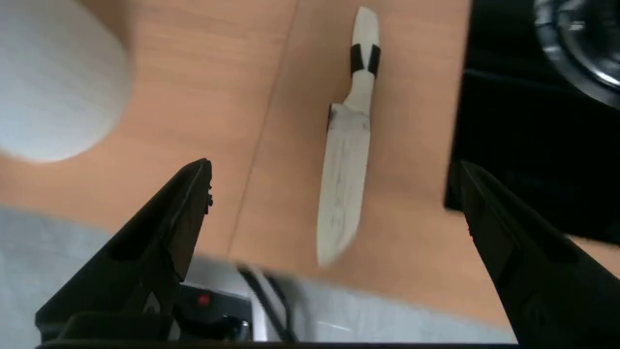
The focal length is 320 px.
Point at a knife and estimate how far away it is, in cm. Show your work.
Pixel: (347, 165)
Edge pixels: (326, 134), (370, 140)
Size in pixels = √((370 − 326)² + (140 − 134)²) = 44 px
Physical size ≈ 4.7 cm
Depth = focal length × physical size / size in pixels = 320 × 4.7 / 44 = 34.2 cm
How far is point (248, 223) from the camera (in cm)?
31.7
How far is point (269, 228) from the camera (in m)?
0.32
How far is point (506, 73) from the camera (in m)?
0.35
